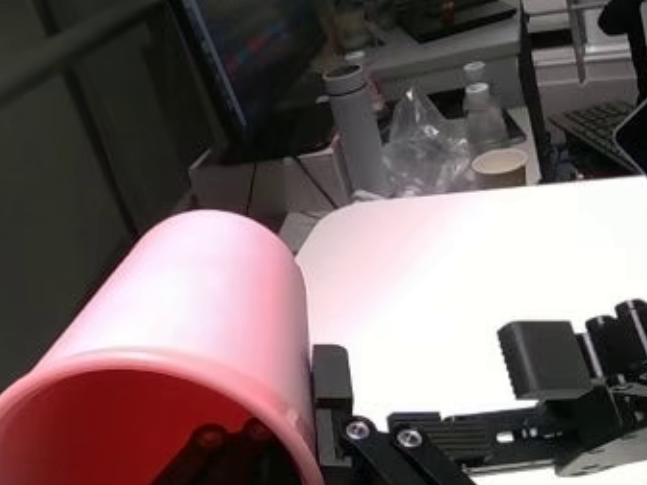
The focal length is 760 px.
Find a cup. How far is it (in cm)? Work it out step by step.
Position in the image: (497, 166)
Opposite edges: (472, 171), (524, 166)
Size in the image = √((524 − 472)² + (171 − 166)²) = 52 px
True size ≈ 6.9 cm
Distance from the camera = focal length × true size / size in the image = 760 × 6.9 / 52 = 100.8 cm
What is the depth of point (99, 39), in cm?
112.2
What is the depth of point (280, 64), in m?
1.282
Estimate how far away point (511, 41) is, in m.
1.461
